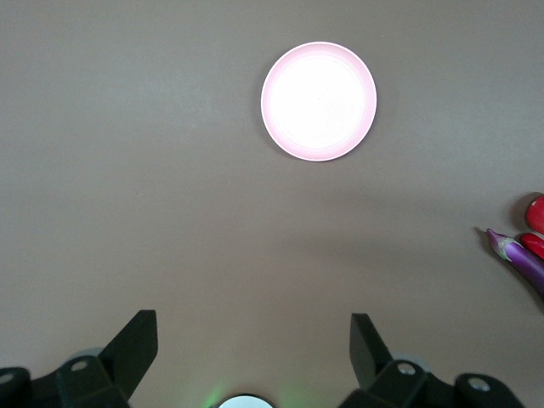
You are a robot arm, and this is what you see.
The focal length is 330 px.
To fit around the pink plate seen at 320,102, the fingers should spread 7.9 inches.
